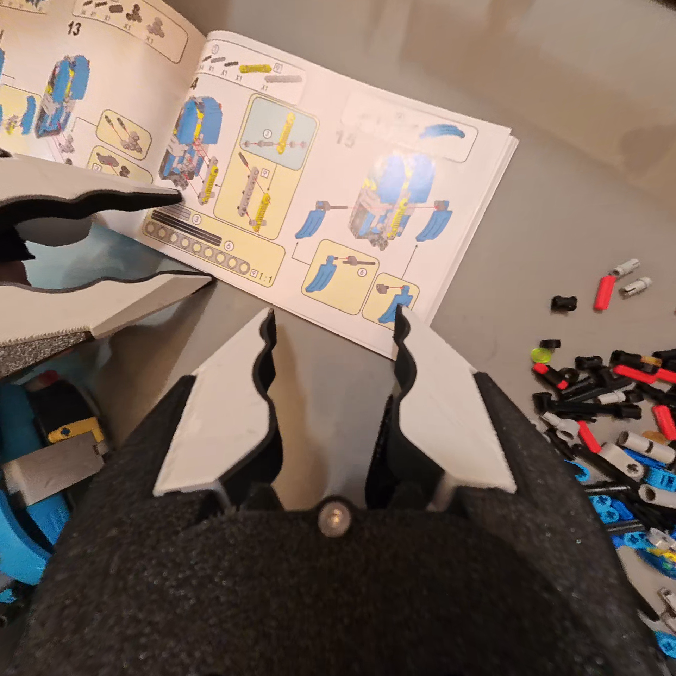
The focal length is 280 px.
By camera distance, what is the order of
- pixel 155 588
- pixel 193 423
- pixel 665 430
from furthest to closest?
pixel 665 430, pixel 193 423, pixel 155 588

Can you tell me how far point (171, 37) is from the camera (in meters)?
0.160

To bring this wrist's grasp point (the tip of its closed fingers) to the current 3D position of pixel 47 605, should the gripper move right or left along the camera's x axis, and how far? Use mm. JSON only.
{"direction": "left", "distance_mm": 45}

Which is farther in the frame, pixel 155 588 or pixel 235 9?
pixel 235 9

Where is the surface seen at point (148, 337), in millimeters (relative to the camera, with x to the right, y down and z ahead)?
(-122, -1, 183)

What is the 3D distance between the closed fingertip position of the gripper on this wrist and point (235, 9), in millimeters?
191

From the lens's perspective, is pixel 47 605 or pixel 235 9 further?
pixel 235 9

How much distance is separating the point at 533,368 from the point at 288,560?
148 millimetres

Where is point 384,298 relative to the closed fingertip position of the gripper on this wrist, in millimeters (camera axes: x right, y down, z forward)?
(26, -6, 3)

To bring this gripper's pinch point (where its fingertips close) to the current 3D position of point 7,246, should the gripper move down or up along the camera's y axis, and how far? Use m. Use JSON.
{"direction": "up", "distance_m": 0.029}

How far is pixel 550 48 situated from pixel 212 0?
0.193 metres

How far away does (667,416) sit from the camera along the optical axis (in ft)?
0.430

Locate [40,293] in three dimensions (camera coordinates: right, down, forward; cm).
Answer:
(-12.7, -1.9, 12.1)

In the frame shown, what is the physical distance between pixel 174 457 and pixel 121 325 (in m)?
0.107

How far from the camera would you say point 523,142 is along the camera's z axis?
0.144 m

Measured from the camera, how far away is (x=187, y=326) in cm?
17.8

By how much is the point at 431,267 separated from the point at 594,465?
0.419 feet

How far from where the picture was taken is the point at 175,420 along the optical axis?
0.247 ft

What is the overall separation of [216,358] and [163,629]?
7.0 centimetres

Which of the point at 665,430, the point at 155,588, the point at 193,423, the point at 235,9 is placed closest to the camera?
the point at 155,588

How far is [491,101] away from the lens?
14.6 centimetres

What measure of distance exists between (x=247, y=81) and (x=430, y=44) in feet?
0.326

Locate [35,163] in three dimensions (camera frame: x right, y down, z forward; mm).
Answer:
(-134, -77, 126)

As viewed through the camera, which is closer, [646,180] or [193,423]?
[193,423]

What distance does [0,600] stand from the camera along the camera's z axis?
0.144 meters

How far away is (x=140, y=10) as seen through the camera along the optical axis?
155 millimetres

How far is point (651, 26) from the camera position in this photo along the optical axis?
0.134 m
